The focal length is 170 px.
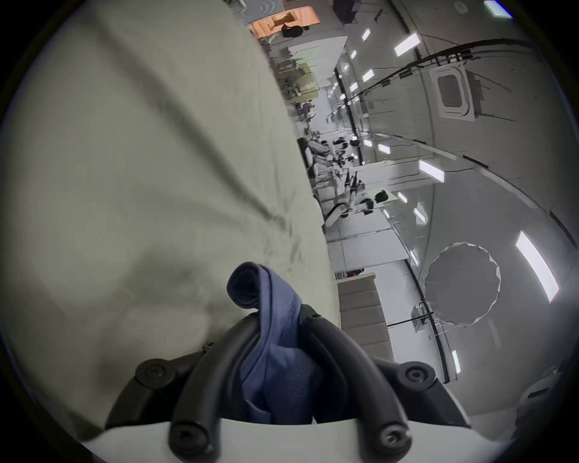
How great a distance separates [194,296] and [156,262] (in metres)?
0.04

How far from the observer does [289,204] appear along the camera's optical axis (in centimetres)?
40.9

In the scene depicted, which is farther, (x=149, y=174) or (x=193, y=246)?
(x=193, y=246)

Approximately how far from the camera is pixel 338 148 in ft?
11.45

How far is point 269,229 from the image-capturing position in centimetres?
26.0

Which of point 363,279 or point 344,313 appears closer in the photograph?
point 344,313

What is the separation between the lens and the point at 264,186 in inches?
10.82

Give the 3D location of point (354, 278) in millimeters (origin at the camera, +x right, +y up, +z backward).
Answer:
(600, -428, -1489)

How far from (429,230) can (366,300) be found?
8.40 meters

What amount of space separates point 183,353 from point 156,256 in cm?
6.5

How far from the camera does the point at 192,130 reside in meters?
0.12

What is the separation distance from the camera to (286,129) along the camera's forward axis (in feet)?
2.14

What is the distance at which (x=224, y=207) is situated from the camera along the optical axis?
6.32 inches

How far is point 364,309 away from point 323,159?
4739mm

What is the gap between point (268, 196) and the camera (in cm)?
28.3

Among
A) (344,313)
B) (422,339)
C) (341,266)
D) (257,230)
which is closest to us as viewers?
(257,230)

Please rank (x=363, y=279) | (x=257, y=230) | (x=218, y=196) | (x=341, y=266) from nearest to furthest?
1. (x=218, y=196)
2. (x=257, y=230)
3. (x=363, y=279)
4. (x=341, y=266)

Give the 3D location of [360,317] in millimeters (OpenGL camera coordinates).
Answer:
(540, -645, -1131)

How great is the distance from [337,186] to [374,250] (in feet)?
5.77

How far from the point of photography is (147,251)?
76 millimetres

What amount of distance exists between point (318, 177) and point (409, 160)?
12.470ft

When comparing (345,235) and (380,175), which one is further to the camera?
(380,175)

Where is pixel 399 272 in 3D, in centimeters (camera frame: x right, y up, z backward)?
(571.5, -209.2, -758.7)
